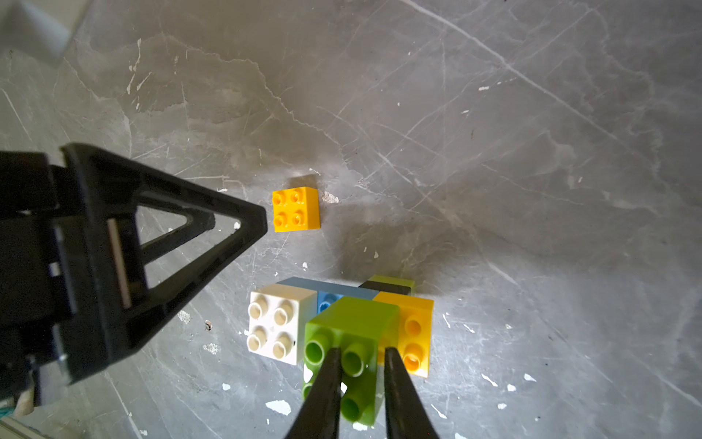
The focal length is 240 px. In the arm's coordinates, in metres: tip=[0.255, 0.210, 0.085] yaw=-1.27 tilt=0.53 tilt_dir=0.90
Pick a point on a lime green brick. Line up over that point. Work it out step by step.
Lime green brick: pixel (386, 279)
Going straight down, the gripper lands at: (361, 359)
Offset right in the picture ≈ -0.007 m (measured in the arm's xy plane; from this camera angle, the point appears right of the landing spot)
Offset up in the picture ≈ 0.011 m
Picture right, in the arm's axes = (cos(yaw), sin(yaw)) = (cos(-1.27), sin(-1.27)) = (0.296, -0.955)
Picture up, in the arm's axes = (-sin(yaw), cos(yaw)) = (0.955, 0.296)
Move = offset right × picture right + offset up × picture up = -0.007 × (0.296, -0.955) + 0.011 × (0.955, 0.296) = (0.008, 0.010) m
Goal = tip + move = (0.255, 0.210) + (0.008, 0.010) = (0.263, 0.220) m
Length of the move = √(0.008² + 0.010²) = 0.013 m
Lined up already (within 0.02 m)? 0.013 < 0.02, so yes
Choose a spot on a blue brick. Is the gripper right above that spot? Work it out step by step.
Blue brick: pixel (330, 291)
Going straight down, the gripper lands at: (361, 359)
Offset right in the picture ≈ -0.027 m
Offset up in the picture ≈ 0.013 m
Picture right, in the arm's axes = (cos(yaw), sin(yaw)) = (cos(-1.27), sin(-1.27)) = (0.296, -0.955)
Picture up, in the arm's axes = (-sin(yaw), cos(yaw)) = (0.955, 0.296)
Move = offset right × picture right + offset up × picture up = -0.027 × (0.296, -0.955) + 0.013 × (0.955, 0.296) = (0.004, 0.030) m
Goal = tip + move = (0.255, 0.210) + (0.004, 0.030) = (0.259, 0.240) m
Length of the move = √(0.004² + 0.030²) = 0.030 m
Lined up (within 0.02 m)? 0.030 ≥ 0.02, so no
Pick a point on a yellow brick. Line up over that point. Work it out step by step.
Yellow brick: pixel (296, 203)
Going straight down, the gripper lands at: (361, 359)
Offset right in the picture ≈ -0.072 m
Offset up in the picture ≈ 0.059 m
Picture right, in the arm's axes = (cos(yaw), sin(yaw)) = (cos(-1.27), sin(-1.27)) = (0.296, -0.955)
Picture up, in the arm's axes = (-sin(yaw), cos(yaw)) = (0.955, 0.296)
Move = offset right × picture right + offset up × picture up = -0.072 × (0.296, -0.955) + 0.059 × (0.955, 0.296) = (0.035, 0.086) m
Goal = tip + move = (0.255, 0.210) + (0.035, 0.086) = (0.290, 0.296) m
Length of the move = √(0.035² + 0.086²) = 0.093 m
Lined up already (within 0.02 m)? 0.093 ≥ 0.02, so no
